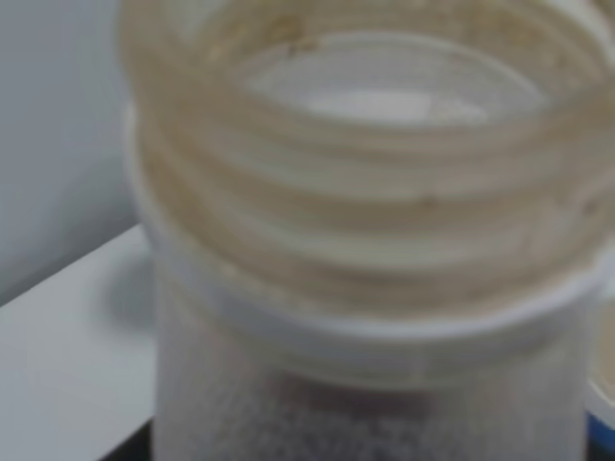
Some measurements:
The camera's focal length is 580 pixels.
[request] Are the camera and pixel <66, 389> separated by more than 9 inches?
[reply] Yes
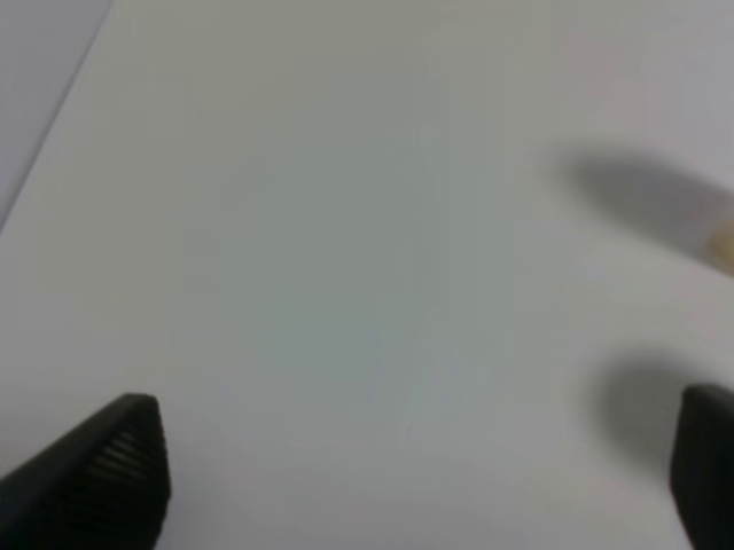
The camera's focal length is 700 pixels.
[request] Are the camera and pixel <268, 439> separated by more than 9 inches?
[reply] Yes
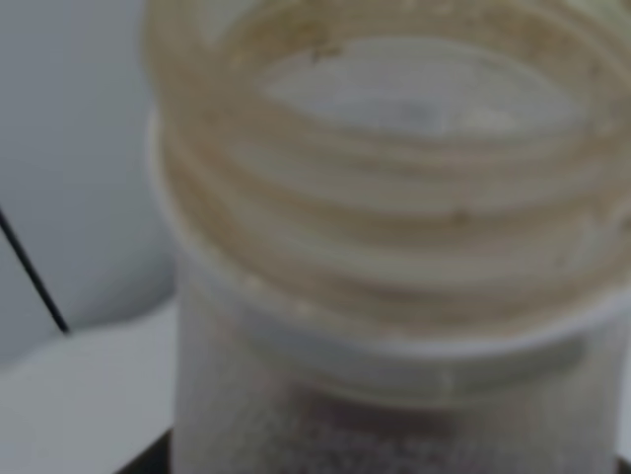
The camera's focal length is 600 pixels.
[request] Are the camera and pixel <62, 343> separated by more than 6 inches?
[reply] Yes
